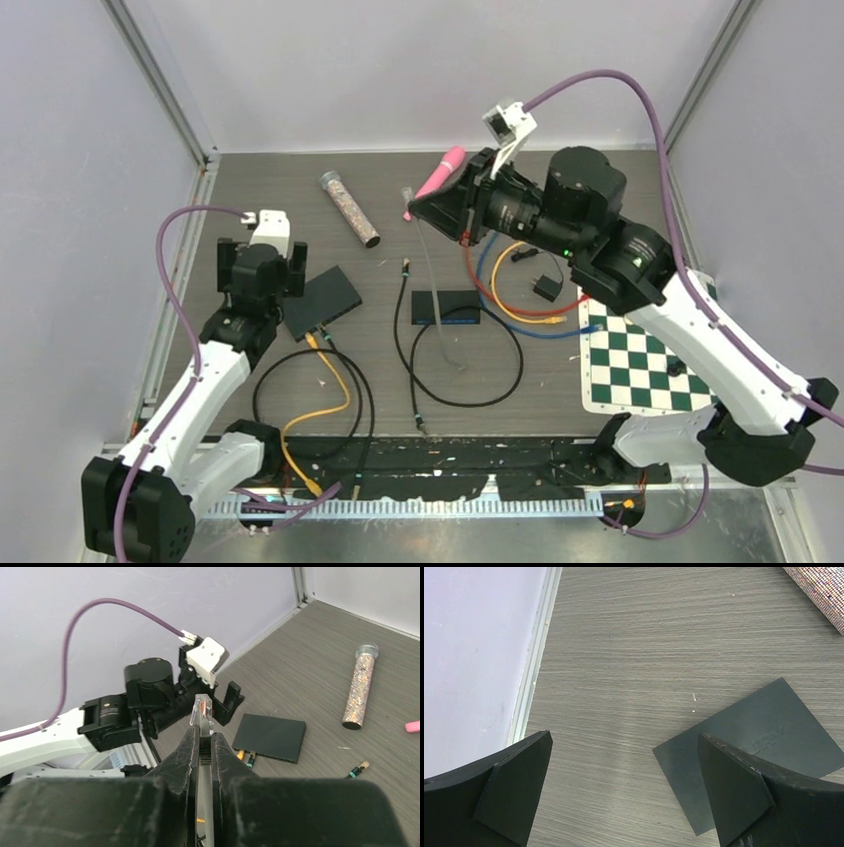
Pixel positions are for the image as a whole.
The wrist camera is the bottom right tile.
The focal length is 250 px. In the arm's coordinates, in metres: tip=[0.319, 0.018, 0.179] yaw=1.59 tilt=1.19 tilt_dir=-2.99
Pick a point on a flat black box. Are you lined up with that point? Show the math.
Flat black box: at (754, 747)
Spot straight below the gripper: (666, 760)
Error right in the image: about 0.090 m
Error up in the image: about 0.008 m
Image right, in the arm's axes = (cos(yaw), sin(yaw)) = (cos(1.59), sin(1.59)) = (-0.019, 1.000)
Image up, in the arm's axes = (-sin(yaw), cos(yaw)) = (-1.000, -0.019)
Move = error right * image right + error up * image up = 0.090 * (-0.019, 1.000) + 0.008 * (-1.000, -0.019) = (-0.010, 0.090) m
Goal = tip + move = (0.319, 0.018) + (-0.010, 0.090) = (0.309, 0.108) m
Distance to move = sqrt((-0.010)^2 + 0.090^2) = 0.091 m
Lined up (within 0.02 m)? 0.091 >= 0.02, so no
